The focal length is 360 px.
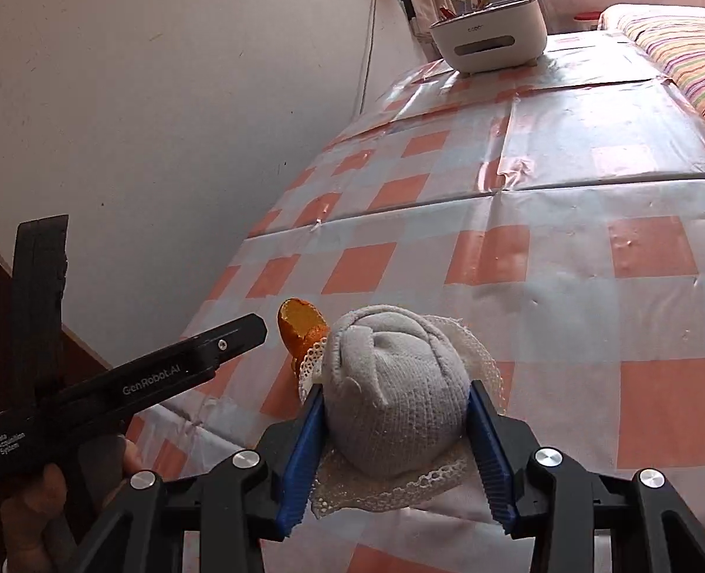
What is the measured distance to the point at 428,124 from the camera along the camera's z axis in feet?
1.53

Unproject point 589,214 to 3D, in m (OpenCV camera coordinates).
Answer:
(0.164, -0.053, 0.211)

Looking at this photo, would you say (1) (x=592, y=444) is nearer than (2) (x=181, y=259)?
Yes

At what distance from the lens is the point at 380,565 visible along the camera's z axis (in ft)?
0.43

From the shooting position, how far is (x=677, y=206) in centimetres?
17.0

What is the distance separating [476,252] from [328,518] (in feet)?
0.65

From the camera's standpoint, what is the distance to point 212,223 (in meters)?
0.65

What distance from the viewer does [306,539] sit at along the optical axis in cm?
15.9

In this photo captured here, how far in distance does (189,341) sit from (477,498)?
0.14 m

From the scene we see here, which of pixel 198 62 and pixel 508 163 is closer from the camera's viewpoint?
pixel 508 163

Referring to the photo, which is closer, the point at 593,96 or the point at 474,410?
the point at 474,410

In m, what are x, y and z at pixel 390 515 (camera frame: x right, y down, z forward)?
(0.015, 0.111, 0.149)

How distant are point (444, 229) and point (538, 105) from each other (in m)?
0.25

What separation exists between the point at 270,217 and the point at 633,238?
44.6 cm

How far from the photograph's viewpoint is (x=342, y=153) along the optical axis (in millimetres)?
546

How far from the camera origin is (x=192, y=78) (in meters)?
0.59

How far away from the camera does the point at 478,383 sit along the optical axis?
108 mm
